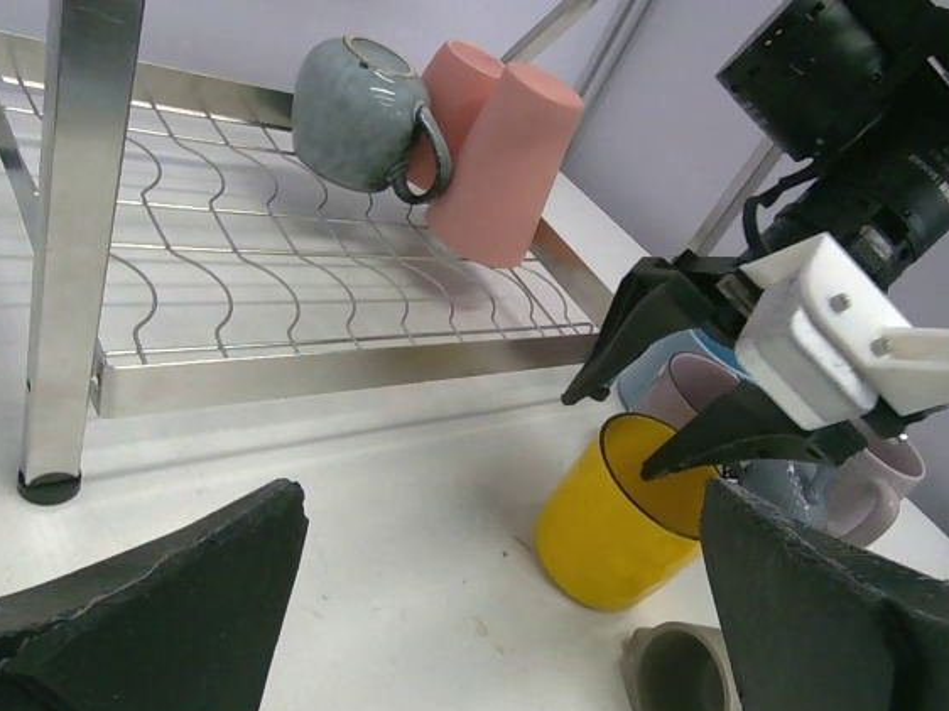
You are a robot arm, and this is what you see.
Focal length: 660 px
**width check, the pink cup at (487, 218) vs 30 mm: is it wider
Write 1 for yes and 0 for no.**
1

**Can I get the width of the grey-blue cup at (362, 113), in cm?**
It measures about 10.6 cm.

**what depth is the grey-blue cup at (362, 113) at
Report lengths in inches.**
Around 17.7 in.

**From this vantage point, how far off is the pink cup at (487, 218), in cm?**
Depth: 48.6 cm.

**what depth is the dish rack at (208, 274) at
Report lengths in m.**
0.433 m or so.

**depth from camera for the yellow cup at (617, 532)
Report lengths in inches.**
Roughly 13.5 in from the viewpoint.

